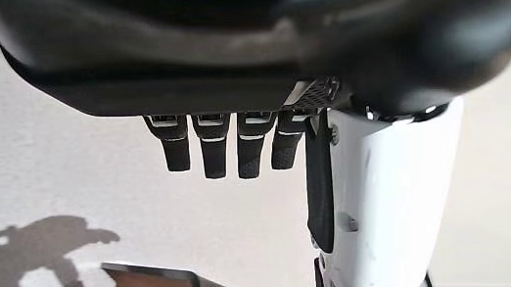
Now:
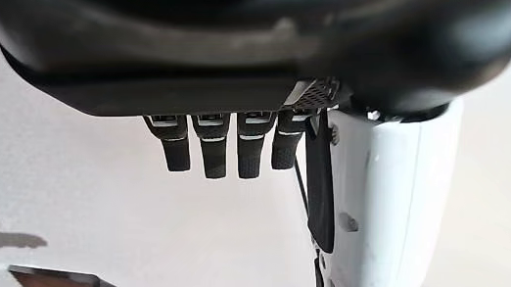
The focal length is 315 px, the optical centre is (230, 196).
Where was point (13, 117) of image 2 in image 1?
[85, 118]
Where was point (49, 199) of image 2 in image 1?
[128, 195]
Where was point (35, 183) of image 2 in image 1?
[114, 181]
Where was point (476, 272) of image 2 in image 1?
out of view
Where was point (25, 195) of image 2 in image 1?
[106, 193]
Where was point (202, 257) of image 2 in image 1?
[281, 240]
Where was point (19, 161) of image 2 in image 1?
[96, 160]
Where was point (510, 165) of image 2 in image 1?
out of view
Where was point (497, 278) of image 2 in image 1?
out of view
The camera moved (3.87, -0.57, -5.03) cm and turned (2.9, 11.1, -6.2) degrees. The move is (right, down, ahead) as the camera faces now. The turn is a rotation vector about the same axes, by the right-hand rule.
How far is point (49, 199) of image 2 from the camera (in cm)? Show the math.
Match in image 1: (128, 195)
Lens distortion: small
Corrected for the turn = (128, 195) rotated by (-2.9, -11.1, 6.2) degrees = (55, 196)
Disparity in x = 55 − 49 = 6 px, too small to triangulate
Depth ≈ 62.9 cm
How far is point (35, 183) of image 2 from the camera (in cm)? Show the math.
Match in image 1: (114, 181)
Lens distortion: small
Corrected for the turn = (114, 181) rotated by (-2.9, -11.1, 6.2) degrees = (41, 179)
Disparity in x = 41 − 35 = 6 px, too small to triangulate
Depth ≈ 61.4 cm
